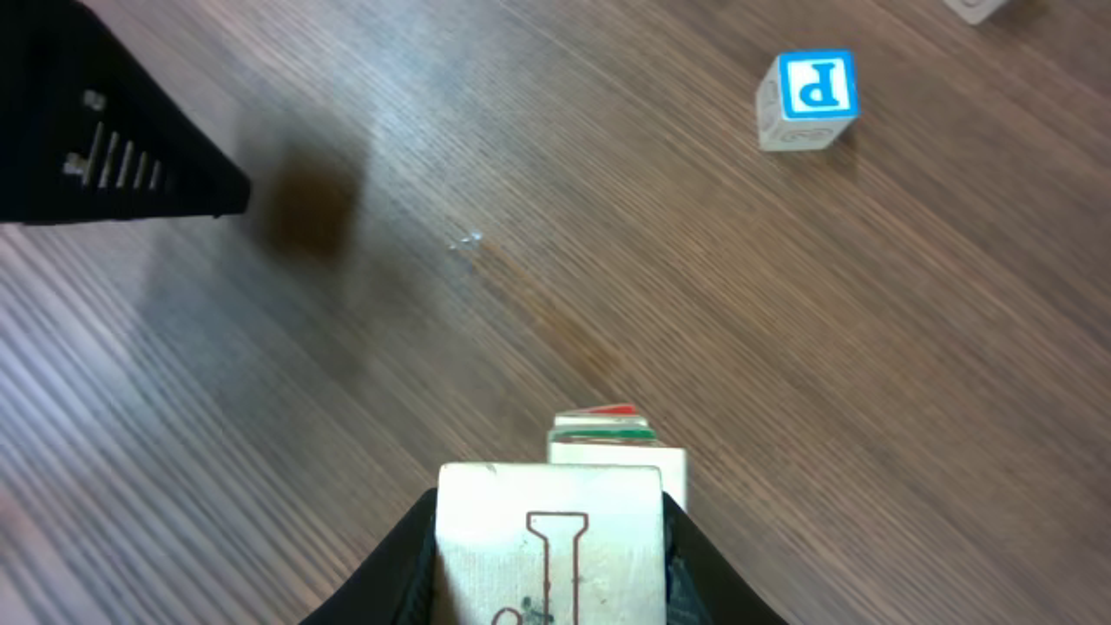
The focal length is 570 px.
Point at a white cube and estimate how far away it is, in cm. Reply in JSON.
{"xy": [808, 106], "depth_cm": 22.6}
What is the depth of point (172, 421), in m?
0.25
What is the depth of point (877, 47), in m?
0.26
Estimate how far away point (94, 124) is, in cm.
17.1
